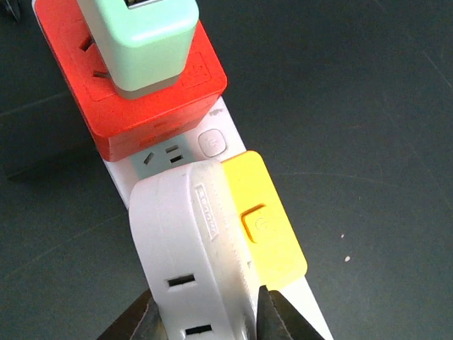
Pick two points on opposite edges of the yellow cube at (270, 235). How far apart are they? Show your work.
Real size ≈ 5.6 cm
Opposite edges: (242, 155), (288, 284)
Size in pixels = √((288 − 242)² + (284 − 155)²) = 137 px
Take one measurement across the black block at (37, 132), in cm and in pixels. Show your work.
Real size ≈ 3.4 cm
Opposite edges: (28, 104), (48, 162)
Size in pixels = √((48 − 28)² + (162 − 104)²) = 61 px
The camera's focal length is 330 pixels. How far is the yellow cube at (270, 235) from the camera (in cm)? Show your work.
Distance from the camera = focal length × real size / size in pixels = 330 × 5.6 / 137 = 13.5 cm
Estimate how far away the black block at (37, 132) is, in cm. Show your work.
Distance from the camera = focal length × real size / size in pixels = 330 × 3.4 / 61 = 18.4 cm
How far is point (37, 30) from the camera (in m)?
0.205
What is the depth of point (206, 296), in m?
0.080
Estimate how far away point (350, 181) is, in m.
0.253
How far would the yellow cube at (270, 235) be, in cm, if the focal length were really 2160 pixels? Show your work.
Distance from the camera = focal length × real size / size in pixels = 2160 × 5.6 / 137 = 88.3 cm
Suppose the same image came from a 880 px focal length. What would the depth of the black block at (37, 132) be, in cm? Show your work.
Distance from the camera = focal length × real size / size in pixels = 880 × 3.4 / 61 = 49.0 cm
